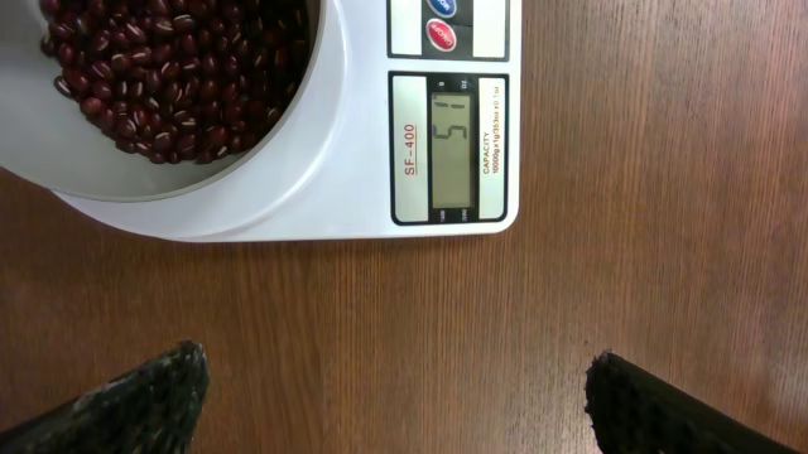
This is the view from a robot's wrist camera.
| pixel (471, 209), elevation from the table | 1.9 cm |
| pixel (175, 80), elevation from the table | 5.0 cm |
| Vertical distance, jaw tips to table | 12.0 cm |
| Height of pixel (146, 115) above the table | 5.0 cm |
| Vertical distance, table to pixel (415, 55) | 2.2 cm |
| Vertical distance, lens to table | 21.1 cm |
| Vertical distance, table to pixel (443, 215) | 2.0 cm |
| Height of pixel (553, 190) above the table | 0.0 cm |
